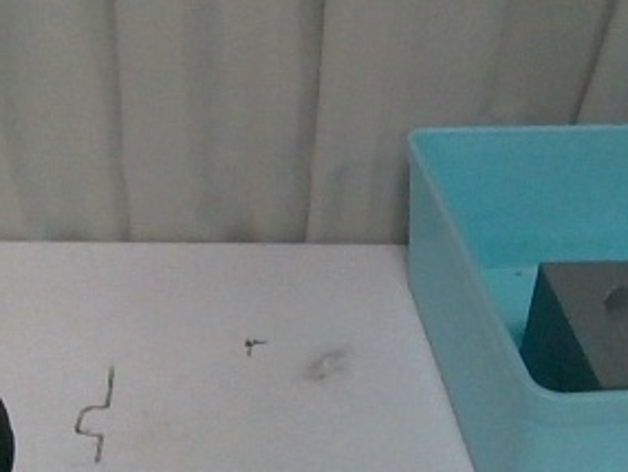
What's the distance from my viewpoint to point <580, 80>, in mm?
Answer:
557 mm
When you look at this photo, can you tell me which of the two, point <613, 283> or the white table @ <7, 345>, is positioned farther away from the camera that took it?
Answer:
the white table @ <7, 345>
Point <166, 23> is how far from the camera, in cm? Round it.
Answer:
50 cm
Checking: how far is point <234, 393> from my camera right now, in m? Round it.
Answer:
0.48 m
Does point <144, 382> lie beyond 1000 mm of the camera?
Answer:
no
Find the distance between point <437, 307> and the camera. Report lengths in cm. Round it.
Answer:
49 cm
